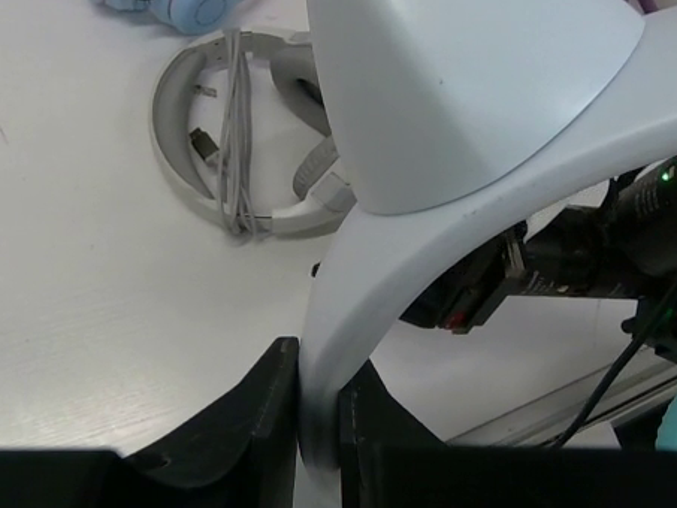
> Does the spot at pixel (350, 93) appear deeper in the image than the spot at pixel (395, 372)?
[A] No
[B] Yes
A
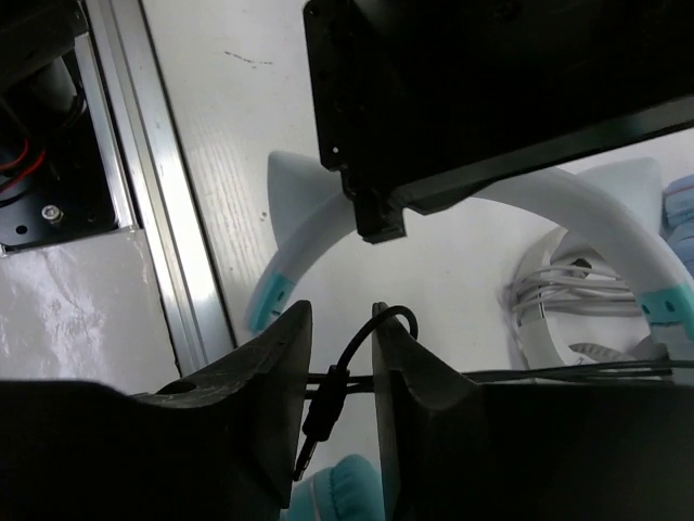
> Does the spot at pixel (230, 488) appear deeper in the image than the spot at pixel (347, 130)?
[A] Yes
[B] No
B
